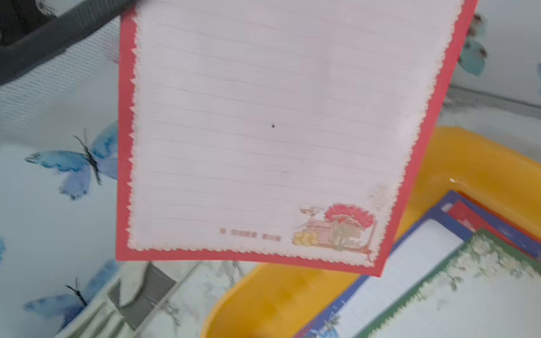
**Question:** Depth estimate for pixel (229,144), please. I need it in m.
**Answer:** 0.207 metres

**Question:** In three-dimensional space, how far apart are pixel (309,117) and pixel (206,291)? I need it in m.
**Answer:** 0.393 metres

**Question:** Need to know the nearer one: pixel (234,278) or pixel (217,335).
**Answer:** Pixel (217,335)

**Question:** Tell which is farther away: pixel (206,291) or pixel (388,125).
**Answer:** Pixel (206,291)

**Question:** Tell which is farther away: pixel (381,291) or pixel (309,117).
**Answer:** Pixel (381,291)

